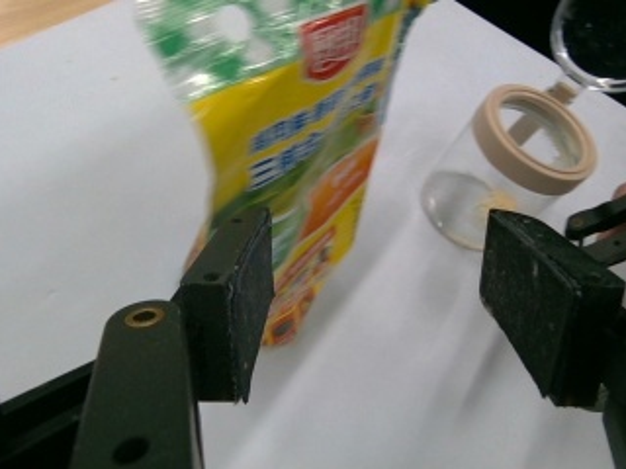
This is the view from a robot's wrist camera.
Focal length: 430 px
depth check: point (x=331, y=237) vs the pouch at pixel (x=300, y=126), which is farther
point (x=331, y=237)
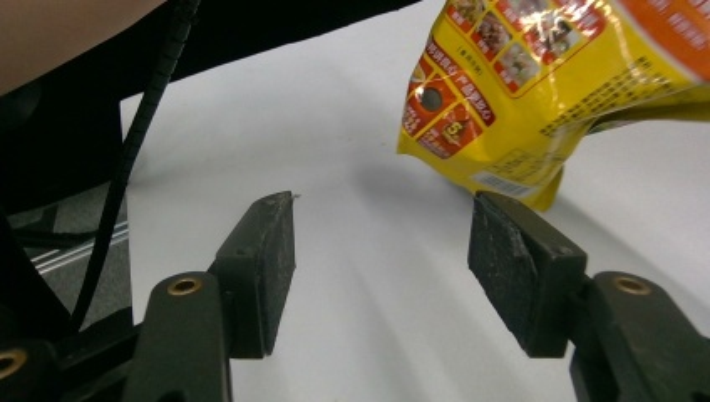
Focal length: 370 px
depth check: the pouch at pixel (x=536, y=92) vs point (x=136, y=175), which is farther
point (x=136, y=175)
